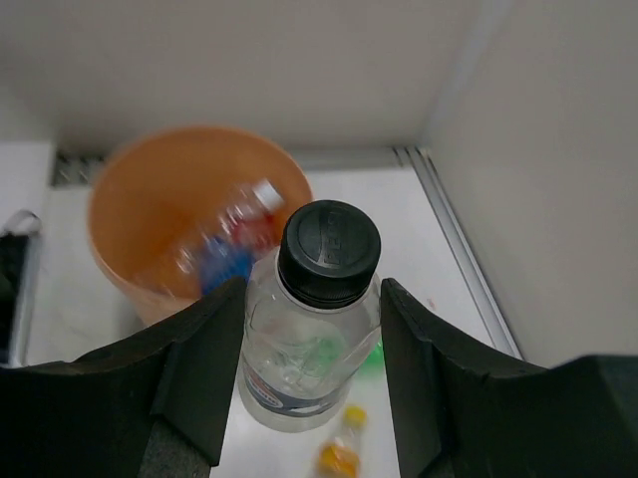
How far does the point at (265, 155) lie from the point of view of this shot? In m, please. about 0.495 m
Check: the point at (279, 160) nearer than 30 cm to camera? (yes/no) no
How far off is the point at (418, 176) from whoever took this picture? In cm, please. about 86.6 cm
